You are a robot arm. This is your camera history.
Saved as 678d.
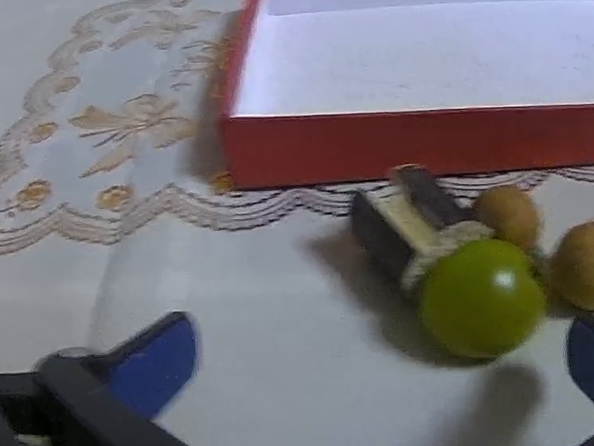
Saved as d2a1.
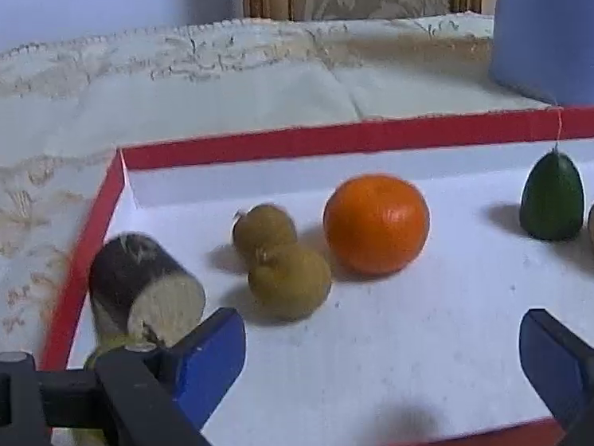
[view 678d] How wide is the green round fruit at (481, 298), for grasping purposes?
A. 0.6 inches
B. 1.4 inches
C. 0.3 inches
B

